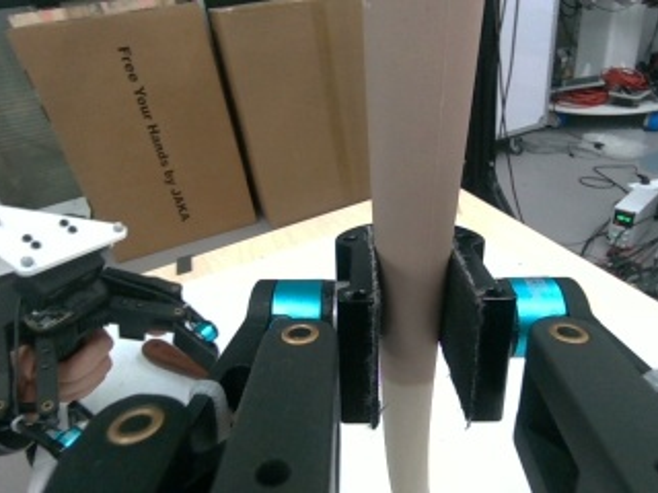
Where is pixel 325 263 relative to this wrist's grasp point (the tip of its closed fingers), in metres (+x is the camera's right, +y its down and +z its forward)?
(-0.020, 0.016, 0.459)

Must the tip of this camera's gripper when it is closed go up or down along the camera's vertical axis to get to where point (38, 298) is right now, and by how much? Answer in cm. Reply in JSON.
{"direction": "down", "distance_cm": 2.5}

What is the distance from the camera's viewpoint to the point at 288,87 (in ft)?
5.96

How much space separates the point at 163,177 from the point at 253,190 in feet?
1.34

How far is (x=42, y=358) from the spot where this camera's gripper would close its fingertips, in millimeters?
252

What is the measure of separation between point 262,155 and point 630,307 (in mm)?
1645

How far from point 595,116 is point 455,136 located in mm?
3148

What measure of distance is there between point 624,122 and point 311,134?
1.93m

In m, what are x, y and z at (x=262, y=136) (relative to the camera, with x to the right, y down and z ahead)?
(-0.272, -0.454, 1.865)

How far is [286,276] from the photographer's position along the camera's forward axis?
562 millimetres

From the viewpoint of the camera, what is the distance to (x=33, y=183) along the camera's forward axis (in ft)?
8.28

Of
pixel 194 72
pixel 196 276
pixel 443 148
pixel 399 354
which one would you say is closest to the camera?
pixel 443 148

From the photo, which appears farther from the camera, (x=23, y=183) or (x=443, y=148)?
(x=23, y=183)

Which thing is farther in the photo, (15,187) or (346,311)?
(15,187)

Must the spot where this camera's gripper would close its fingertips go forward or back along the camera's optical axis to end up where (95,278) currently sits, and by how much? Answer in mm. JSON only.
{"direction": "forward", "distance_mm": 194}

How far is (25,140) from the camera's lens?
2424 mm

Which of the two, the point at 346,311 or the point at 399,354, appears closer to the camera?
the point at 346,311

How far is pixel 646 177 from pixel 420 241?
7.457 feet

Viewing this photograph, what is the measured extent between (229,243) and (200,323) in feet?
5.54

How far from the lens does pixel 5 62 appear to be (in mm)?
2237

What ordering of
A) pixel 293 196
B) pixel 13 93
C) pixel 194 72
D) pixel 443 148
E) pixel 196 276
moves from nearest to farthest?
1. pixel 443 148
2. pixel 196 276
3. pixel 194 72
4. pixel 293 196
5. pixel 13 93

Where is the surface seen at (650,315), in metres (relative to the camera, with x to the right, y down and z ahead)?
(0.311, 0.067, 0.408)

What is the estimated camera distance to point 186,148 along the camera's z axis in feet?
6.11

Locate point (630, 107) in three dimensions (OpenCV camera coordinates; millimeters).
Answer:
(1668, -770, 2344)

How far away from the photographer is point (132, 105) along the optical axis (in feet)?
5.65

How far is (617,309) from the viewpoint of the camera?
42.1 centimetres

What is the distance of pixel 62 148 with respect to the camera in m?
1.70
